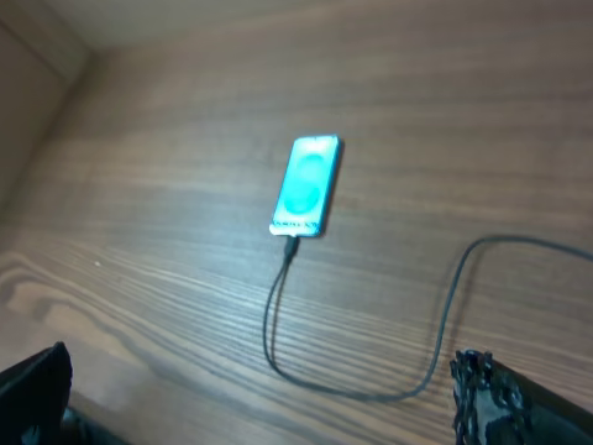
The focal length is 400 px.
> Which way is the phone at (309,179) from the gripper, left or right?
right
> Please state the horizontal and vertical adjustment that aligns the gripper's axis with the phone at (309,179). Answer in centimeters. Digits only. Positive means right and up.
5.8, -9.8
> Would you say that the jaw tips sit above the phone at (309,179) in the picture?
no
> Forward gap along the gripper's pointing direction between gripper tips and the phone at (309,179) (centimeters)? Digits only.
43.2
